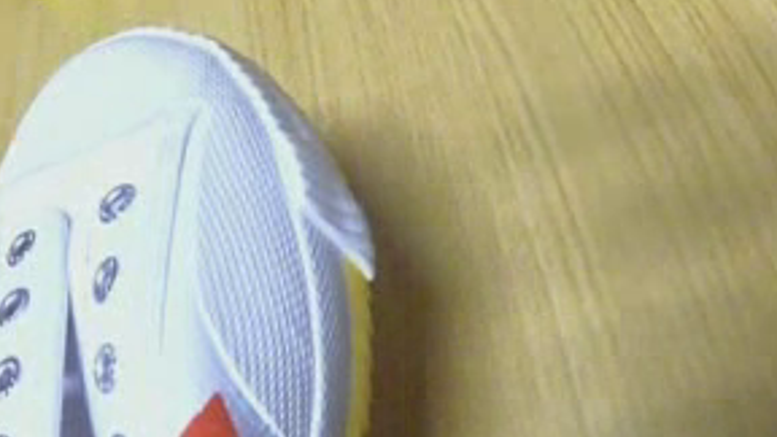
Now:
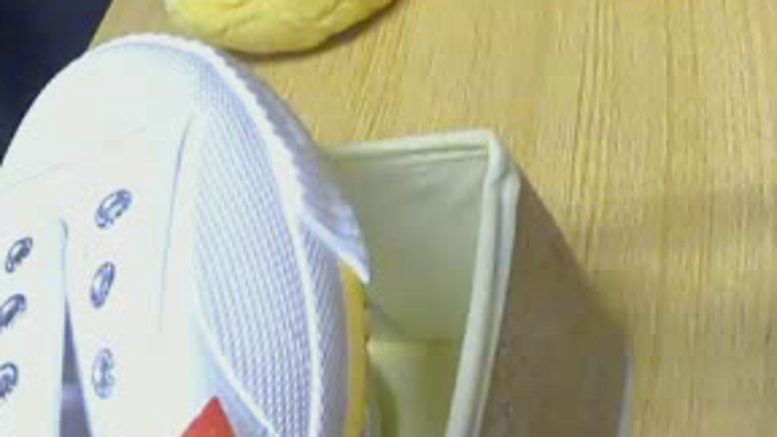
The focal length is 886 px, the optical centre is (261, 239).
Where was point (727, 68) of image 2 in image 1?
out of view
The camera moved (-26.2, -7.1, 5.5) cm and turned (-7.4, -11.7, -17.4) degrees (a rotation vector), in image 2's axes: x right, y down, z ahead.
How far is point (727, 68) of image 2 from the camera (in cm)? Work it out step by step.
In image 1: out of view, so can't triangulate
Depth by eye ~ 38.3 cm
